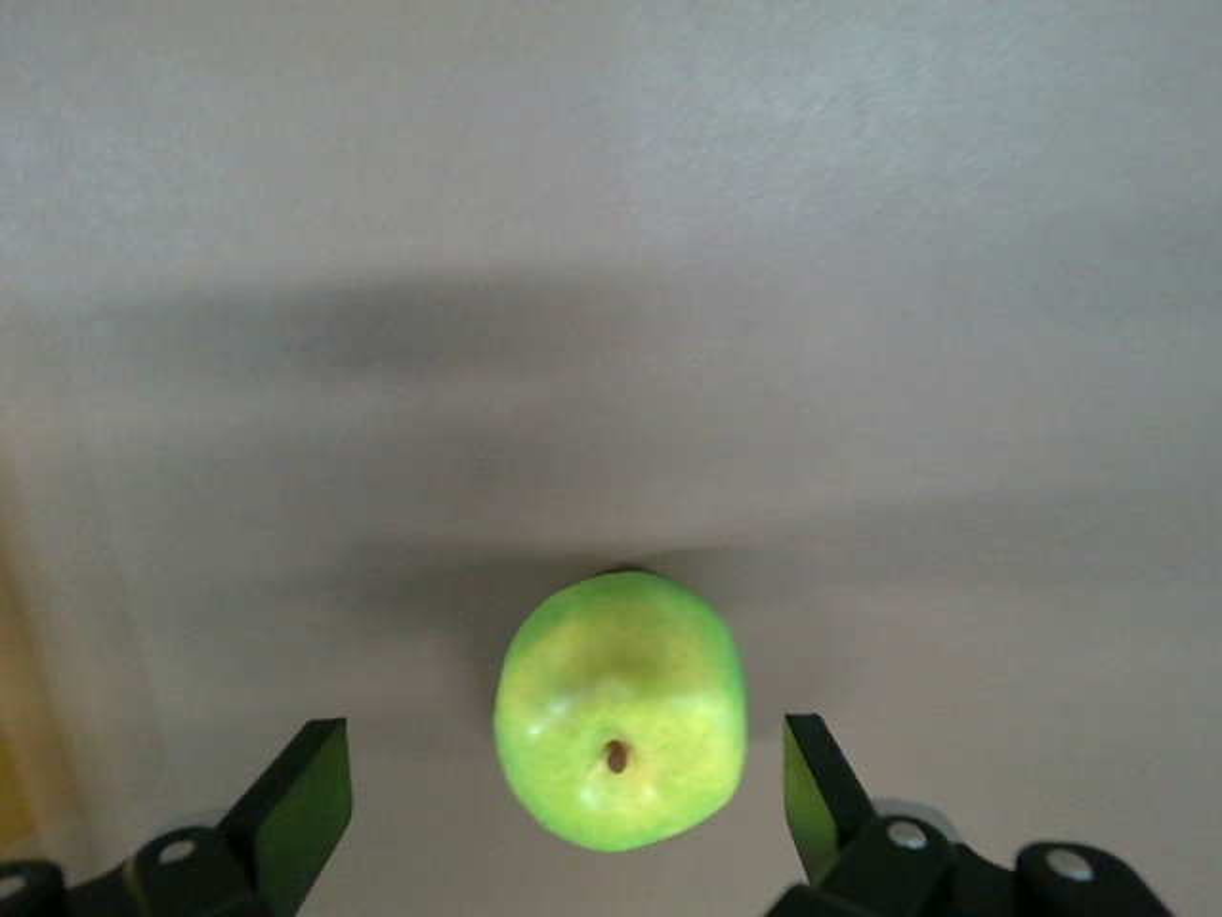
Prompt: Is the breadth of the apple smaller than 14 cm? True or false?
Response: True

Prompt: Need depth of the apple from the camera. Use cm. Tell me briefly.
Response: It's 19.8 cm away.

